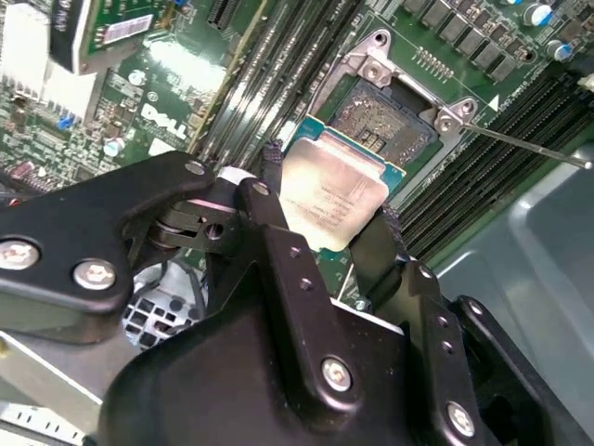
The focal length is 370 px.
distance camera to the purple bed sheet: not in view
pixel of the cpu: column 332, row 190
